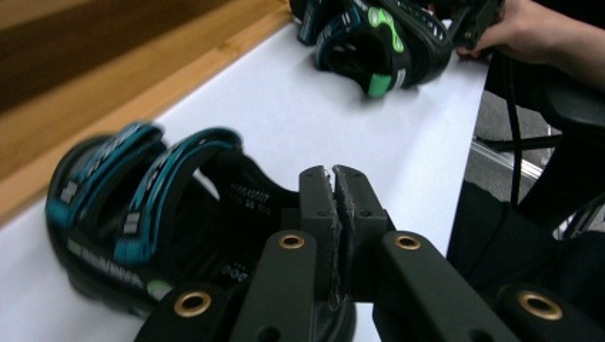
Need depth of the surface at column 405, row 143 from the camera.
29.2 cm
Give the depth of the surface at column 454, row 27 relative to the camera.
34.1 cm
Figure out whether the surface at column 400, row 44 or the surface at column 230, row 27 is nearer the camera.
the surface at column 400, row 44
